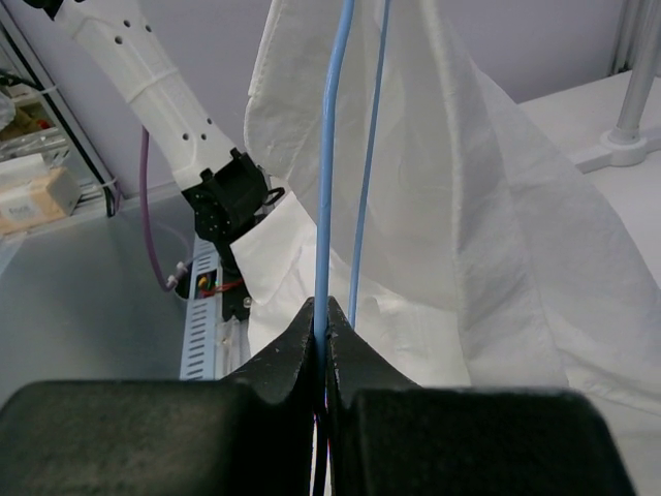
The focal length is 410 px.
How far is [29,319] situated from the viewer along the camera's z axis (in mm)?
552

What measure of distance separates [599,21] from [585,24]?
2.9 cm

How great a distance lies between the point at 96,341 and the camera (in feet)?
1.618

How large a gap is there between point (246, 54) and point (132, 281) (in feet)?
1.322

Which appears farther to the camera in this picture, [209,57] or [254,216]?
[209,57]

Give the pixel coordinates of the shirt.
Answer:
(496, 207)

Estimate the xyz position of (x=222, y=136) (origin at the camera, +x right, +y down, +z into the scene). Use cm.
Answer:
(-11.7, -12.4, 43.7)

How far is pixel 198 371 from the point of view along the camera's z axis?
42.7cm

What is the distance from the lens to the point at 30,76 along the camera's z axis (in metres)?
0.608

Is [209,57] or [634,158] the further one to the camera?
[209,57]

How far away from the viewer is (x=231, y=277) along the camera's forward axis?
0.517 m

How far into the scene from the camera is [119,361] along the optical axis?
0.462 metres

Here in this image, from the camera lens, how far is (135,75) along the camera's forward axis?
0.383 metres

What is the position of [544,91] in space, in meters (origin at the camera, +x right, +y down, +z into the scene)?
(0.429, -0.320, 0.802)

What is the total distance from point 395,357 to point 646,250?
323 millimetres

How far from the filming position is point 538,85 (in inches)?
31.16

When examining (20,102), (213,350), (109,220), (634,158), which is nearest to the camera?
(213,350)

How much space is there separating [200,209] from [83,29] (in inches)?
7.61
